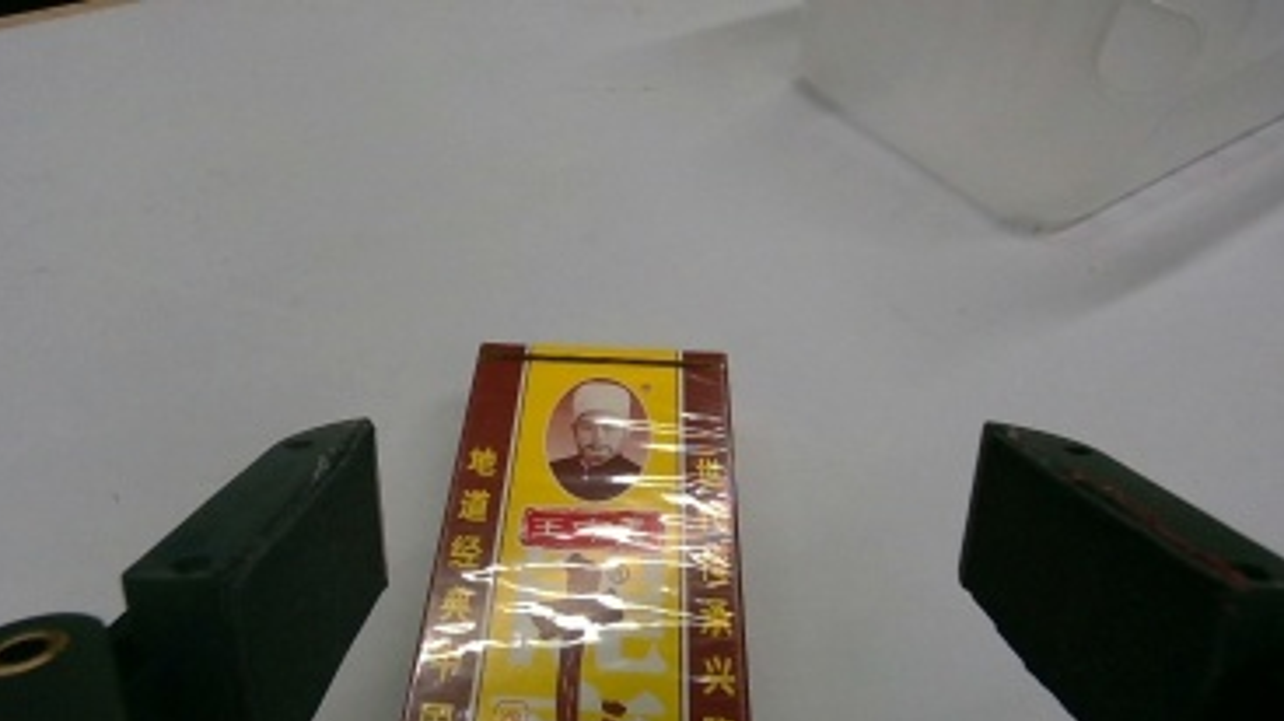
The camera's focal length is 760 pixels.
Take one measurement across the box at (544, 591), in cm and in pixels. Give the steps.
Real size ~ 5.6 cm
Edge pixels: (432, 591), (739, 591)
Size in pixels = 739 - 432 = 307 px
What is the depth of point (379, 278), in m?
0.23
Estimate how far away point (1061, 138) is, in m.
0.22
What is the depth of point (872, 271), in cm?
23.8
